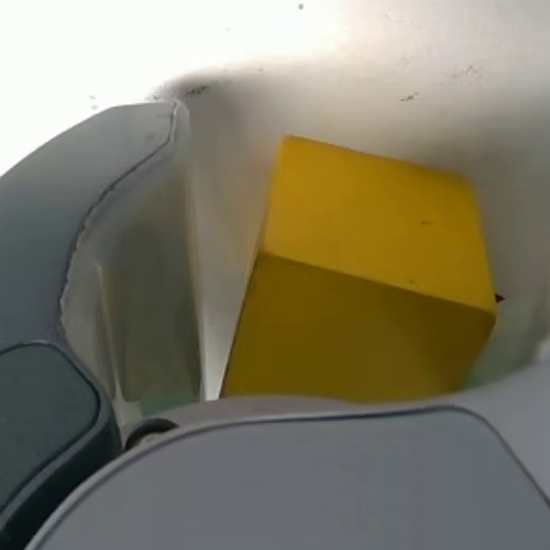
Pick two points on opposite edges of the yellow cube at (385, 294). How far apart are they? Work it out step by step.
Physical size ≈ 3.9 cm
Edge pixels: (255, 265), (492, 319)
Size in pixels = sqrt((492 - 255)^2 + (319 - 265)^2) = 243 px
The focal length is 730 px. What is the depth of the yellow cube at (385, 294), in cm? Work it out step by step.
Distance from the camera = focal length * physical size / size in pixels = 730 * 3.9 / 243 = 11.7 cm
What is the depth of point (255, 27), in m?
0.141
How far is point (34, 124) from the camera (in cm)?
16.4
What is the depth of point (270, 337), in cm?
12.7
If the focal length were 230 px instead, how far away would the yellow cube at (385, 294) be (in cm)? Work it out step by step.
Distance from the camera = focal length * physical size / size in pixels = 230 * 3.9 / 243 = 3.7 cm
